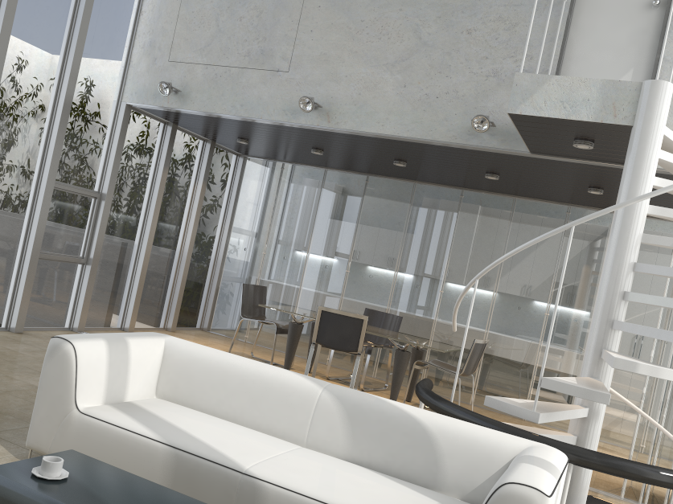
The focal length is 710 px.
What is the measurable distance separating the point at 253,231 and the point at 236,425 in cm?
668

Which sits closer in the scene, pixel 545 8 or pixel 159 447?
pixel 159 447

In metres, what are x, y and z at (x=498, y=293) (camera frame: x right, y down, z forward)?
(2.04, 0.53, 9.07)

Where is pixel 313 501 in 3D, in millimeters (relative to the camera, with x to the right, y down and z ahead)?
(-101, 1082, 3076)

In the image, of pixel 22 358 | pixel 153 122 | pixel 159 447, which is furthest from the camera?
pixel 153 122

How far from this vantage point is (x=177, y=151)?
30.6ft

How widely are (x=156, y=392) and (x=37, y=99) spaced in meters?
4.18

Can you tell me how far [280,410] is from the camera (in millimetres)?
3923

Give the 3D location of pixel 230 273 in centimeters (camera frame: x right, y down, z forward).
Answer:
(-158, 32, 1056)

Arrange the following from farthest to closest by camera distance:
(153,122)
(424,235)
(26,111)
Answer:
1. (424,235)
2. (153,122)
3. (26,111)

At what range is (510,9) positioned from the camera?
6.53 metres

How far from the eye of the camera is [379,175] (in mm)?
9786

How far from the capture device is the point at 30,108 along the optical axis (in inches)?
277

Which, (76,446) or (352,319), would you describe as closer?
(76,446)

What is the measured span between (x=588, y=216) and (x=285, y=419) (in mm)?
2018

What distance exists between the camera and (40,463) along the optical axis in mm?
2685

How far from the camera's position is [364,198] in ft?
32.2

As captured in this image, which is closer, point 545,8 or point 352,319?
point 545,8

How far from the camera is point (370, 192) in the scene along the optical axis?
9807 mm

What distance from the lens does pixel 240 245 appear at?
10.5 metres

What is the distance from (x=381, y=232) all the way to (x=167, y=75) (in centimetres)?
352

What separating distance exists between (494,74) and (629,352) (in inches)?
154

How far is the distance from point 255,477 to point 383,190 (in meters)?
6.89
